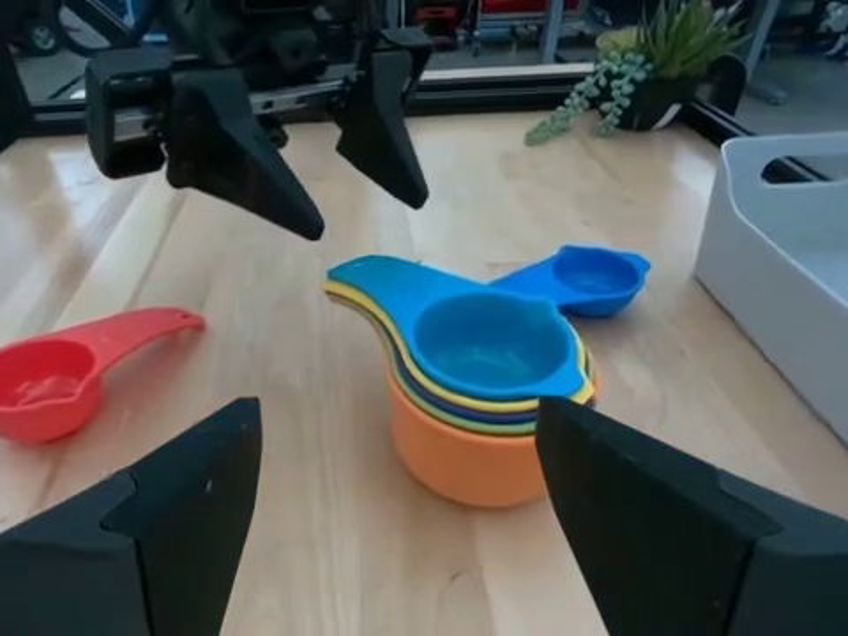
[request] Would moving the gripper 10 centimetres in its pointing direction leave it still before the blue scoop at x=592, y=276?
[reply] Yes
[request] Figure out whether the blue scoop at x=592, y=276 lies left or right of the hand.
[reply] Right
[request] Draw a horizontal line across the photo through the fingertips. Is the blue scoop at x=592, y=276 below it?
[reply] No
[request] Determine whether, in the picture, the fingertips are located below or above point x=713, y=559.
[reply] Above
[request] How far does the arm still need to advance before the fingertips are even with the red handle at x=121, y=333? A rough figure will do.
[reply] Approx. 0.19 metres
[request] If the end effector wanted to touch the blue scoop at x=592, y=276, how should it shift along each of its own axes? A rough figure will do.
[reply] Right 0.14 metres, then down 0.04 metres, then forward 0.24 metres
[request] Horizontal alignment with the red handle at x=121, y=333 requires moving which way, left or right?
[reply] Left
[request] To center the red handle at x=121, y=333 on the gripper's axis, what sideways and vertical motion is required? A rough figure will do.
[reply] Left 0.13 metres, then down 0.06 metres
